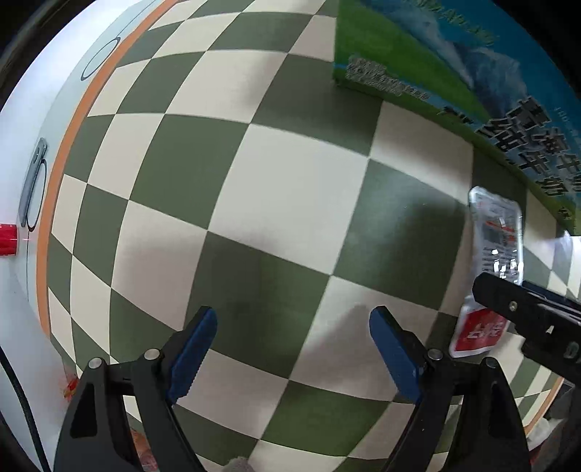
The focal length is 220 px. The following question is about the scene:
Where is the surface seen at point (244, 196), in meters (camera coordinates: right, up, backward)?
(-0.032, 0.034, -0.148)

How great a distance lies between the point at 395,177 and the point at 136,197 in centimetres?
20.7

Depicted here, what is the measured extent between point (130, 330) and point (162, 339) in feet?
0.14

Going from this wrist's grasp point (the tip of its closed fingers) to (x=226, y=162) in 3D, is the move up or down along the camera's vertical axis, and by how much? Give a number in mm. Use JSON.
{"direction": "up", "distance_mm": 95}

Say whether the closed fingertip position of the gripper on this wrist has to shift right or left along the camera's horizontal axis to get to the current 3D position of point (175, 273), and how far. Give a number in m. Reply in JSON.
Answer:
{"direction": "left", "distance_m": 0.087}

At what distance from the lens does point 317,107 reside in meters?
0.14

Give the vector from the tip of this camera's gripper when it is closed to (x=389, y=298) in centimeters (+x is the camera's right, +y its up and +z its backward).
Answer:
(6.7, 0.0, -1.1)

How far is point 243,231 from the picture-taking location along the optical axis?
14.9 cm

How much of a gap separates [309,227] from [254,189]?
0.04 meters

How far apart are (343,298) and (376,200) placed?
0.07 m

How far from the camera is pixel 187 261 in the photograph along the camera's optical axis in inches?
6.00

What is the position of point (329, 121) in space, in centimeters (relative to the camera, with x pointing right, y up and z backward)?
(2.7, 9.0, -14.1)

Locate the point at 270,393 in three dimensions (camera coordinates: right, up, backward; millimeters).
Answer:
(-17, -114, -149)

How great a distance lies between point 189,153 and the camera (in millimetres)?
152

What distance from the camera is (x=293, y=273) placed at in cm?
14.7

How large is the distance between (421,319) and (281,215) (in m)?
0.13

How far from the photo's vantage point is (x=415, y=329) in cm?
13.9

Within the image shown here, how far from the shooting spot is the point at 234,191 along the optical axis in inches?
5.85

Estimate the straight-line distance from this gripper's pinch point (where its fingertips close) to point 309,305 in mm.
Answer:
20

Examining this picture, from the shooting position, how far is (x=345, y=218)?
14.3cm

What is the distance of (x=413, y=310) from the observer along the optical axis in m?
0.14

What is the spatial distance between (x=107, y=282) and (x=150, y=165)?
119 mm
